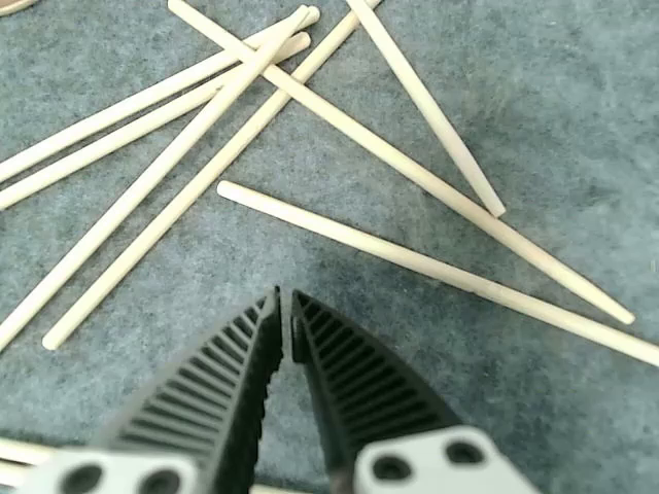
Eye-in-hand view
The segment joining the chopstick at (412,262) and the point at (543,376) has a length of 5.3 cm.
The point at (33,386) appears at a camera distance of 15.4 cm.
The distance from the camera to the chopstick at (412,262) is 15.2 cm.
